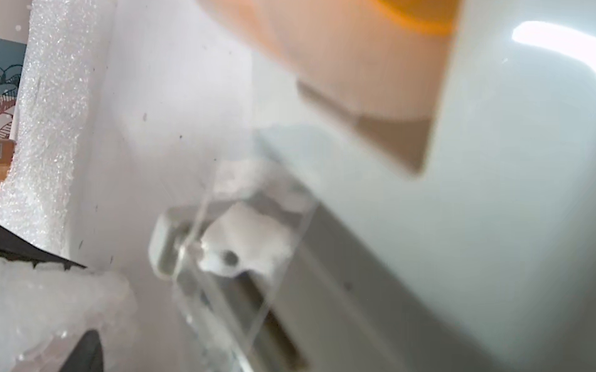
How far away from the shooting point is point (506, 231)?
0.043 m

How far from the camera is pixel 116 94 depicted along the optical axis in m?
0.212

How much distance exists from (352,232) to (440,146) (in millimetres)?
18

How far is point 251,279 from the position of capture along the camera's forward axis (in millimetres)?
60

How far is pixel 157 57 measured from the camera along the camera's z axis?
17.4 centimetres

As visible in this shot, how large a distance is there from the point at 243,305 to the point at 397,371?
19 mm

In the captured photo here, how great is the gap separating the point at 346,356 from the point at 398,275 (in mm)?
11

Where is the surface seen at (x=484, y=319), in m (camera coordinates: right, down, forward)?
(0.017, 0.011, 0.048)

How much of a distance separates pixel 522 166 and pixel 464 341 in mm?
19

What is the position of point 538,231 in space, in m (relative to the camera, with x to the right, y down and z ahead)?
(0.019, 0.003, 0.041)

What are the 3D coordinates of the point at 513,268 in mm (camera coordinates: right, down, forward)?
(18, 6, 44)

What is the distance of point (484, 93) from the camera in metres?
0.040

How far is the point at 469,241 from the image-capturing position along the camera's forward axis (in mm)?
47

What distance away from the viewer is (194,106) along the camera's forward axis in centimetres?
14.7

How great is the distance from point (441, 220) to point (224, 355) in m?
0.030

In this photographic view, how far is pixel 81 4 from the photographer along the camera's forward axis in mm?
280

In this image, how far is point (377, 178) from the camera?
5.4cm
